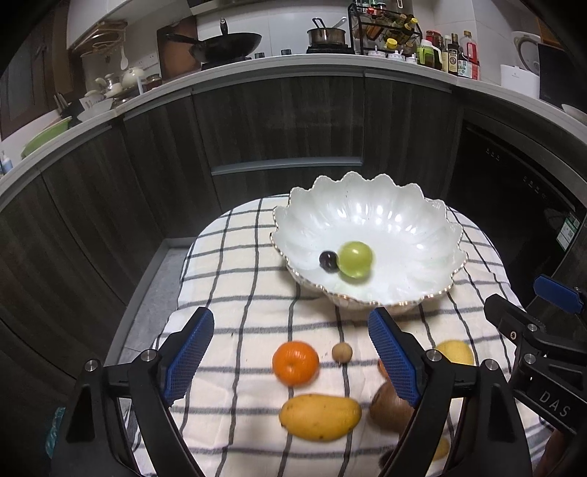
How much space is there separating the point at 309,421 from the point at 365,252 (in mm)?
208

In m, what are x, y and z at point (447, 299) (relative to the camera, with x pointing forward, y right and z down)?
(0.261, 0.224, 0.073)

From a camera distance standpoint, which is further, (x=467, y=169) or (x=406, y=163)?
(x=406, y=163)

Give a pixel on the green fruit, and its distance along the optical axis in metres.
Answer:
[354, 259], 0.279 metres

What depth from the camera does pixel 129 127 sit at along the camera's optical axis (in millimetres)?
655

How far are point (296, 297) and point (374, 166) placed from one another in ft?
2.270

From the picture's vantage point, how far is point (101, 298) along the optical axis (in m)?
0.616

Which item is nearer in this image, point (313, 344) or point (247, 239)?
point (313, 344)

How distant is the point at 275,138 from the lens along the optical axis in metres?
0.735

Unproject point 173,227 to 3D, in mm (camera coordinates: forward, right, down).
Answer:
(1033, -596, -108)

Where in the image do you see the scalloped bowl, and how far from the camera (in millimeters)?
[421,205], 342 millimeters

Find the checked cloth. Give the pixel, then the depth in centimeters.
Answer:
[234,278], 32.9 centimeters

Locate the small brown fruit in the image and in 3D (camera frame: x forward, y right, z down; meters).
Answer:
[342,353], at (0.217, 0.054, 0.110)

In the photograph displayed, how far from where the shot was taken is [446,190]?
780mm

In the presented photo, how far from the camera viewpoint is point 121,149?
696 millimetres

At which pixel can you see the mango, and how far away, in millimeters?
(320,417), 155 millimeters

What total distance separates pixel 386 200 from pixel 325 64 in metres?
0.510

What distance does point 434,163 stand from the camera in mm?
734

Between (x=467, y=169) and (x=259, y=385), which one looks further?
(x=467, y=169)

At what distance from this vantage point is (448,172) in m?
0.732

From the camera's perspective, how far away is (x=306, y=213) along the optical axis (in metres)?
0.377

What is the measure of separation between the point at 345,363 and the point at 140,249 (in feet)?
3.359
